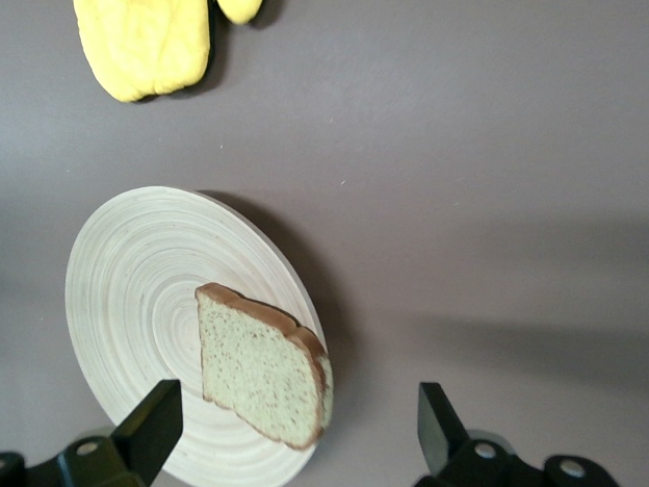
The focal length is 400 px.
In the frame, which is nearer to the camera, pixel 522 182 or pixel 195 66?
pixel 522 182

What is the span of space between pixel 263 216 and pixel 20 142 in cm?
32.4

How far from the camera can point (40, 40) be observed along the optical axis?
0.409 metres

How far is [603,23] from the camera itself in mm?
228

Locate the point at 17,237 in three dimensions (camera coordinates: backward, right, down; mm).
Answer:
(-495, -377, -7)

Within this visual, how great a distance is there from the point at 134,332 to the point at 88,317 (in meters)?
0.050

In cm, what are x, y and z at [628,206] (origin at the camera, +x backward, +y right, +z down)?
(-24.1, 18.6, -2.3)

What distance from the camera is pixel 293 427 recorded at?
31.3 centimetres

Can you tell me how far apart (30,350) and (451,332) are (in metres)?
0.547

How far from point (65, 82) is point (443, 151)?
1.252ft

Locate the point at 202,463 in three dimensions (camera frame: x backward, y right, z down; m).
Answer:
(-0.405, -0.123, 0.222)

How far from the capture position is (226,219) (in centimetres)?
31.7

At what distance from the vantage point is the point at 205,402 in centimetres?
40.1

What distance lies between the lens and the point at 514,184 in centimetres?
26.4

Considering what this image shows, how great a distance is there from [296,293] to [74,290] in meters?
0.256

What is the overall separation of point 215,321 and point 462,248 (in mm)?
212

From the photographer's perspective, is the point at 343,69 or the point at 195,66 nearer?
the point at 343,69

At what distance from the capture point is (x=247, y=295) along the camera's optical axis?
1.136 ft

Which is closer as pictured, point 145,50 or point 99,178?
point 145,50

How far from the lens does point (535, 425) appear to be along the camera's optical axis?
0.291m

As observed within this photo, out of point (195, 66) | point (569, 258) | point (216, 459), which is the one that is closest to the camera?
point (569, 258)

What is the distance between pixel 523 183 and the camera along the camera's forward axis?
0.262m

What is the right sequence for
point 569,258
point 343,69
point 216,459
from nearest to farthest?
point 569,258 → point 343,69 → point 216,459
